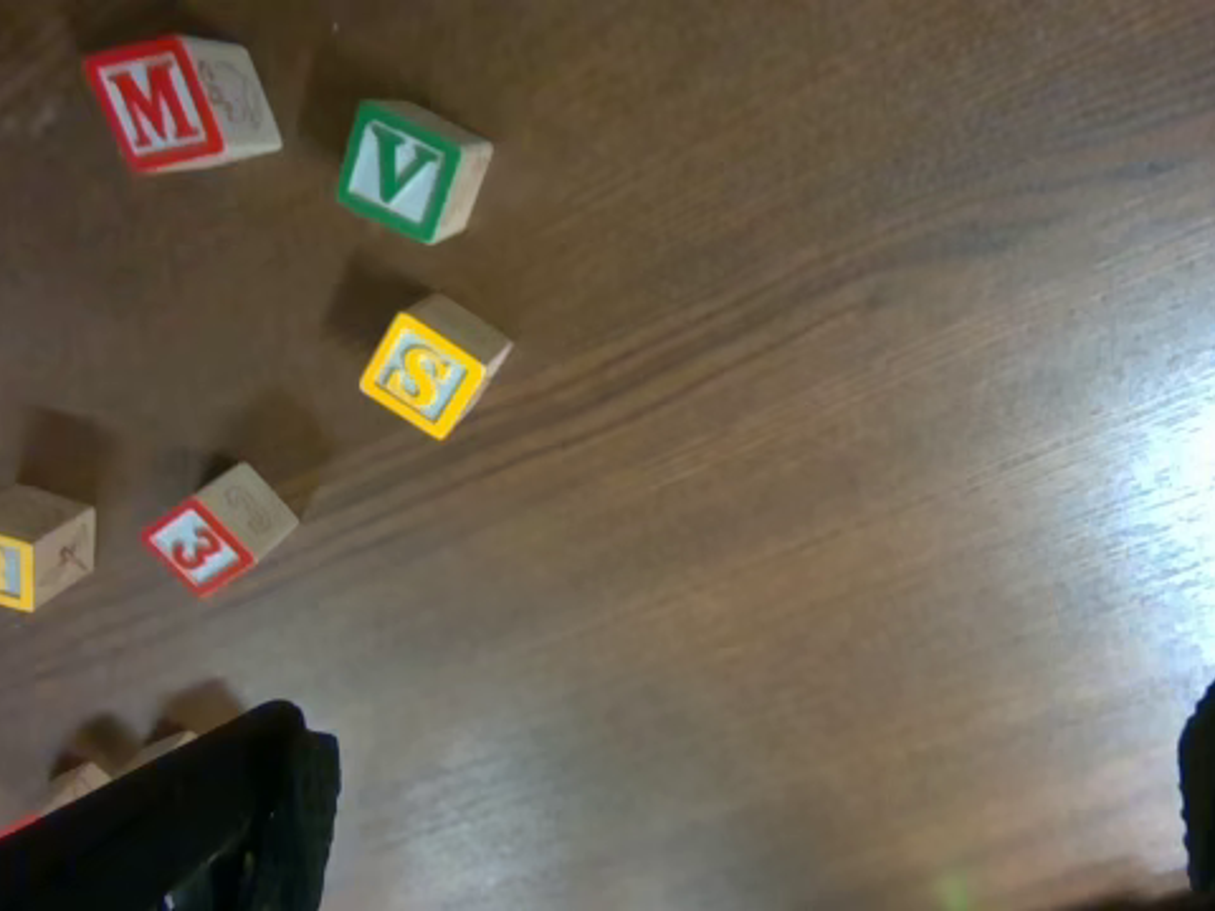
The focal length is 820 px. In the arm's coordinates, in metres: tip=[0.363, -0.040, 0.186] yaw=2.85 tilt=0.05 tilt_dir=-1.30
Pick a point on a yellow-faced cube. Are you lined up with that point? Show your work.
Yellow-faced cube: pixel (439, 355)
Going straight down, the gripper lands at: (736, 341)
Gap right in the picture ≈ -0.090 m
Gap up in the picture ≈ 0.001 m
Picture right, in the arm's axes = (cos(yaw), sin(yaw)) = (cos(2.85), sin(2.85)) = (-0.958, 0.287)
Picture up, in the arm's axes = (-sin(yaw), cos(yaw)) = (-0.287, -0.958)
Move = gap right × picture right + gap up × picture up = -0.090 × (-0.958, 0.287) + 0.001 × (-0.287, -0.958) = (0.086, -0.027) m
Target = tip + move = (0.363, -0.040) + (0.086, -0.027) = (0.449, -0.067) m
Distance to move = √(0.086² + (-0.027)²) = 0.090 m
Lined up (within 0.02 m)? 0.090 ≥ 0.02, so no
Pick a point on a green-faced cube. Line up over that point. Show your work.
Green-faced cube: pixel (416, 163)
Going straight down, the gripper lands at: (736, 341)
Gap right in the picture ≈ -0.089 m
Gap up in the picture ≈ 0.057 m
Picture right, in the arm's axes = (cos(yaw), sin(yaw)) = (cos(2.85), sin(2.85)) = (-0.958, 0.287)
Picture up, in the arm's axes = (-sin(yaw), cos(yaw)) = (-0.287, -0.958)
Move = gap right × picture right + gap up × picture up = -0.089 × (-0.958, 0.287) + 0.057 × (-0.287, -0.958) = (0.069, -0.080) m
Target = tip + move = (0.363, -0.040) + (0.069, -0.080) = (0.432, -0.120) m
Distance to move = √(0.069² + (-0.080)²) = 0.106 m
Lined up before the move (within 0.02 m)? 0.106 ≥ 0.02, so no
